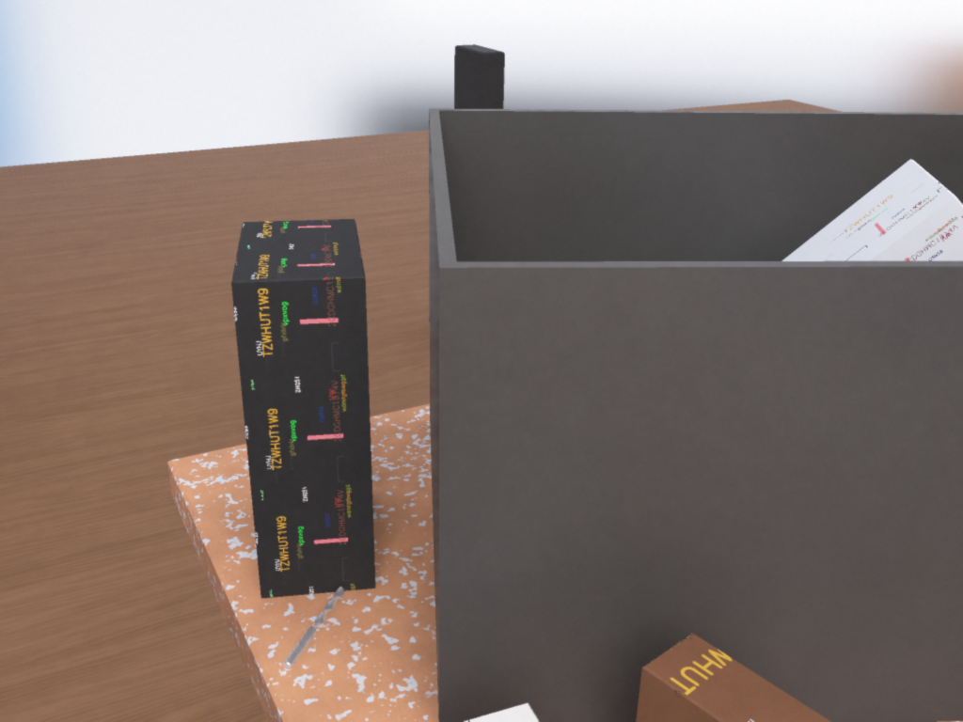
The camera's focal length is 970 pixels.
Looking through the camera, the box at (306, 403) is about 472 millimetres away.
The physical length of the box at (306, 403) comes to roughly 198 millimetres.
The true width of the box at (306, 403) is 60 millimetres.
